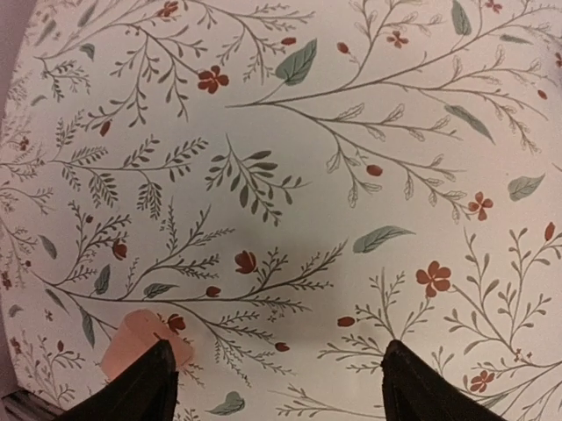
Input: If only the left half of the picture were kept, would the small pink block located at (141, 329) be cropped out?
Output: No.
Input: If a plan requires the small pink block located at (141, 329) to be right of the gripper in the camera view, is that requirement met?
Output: No.
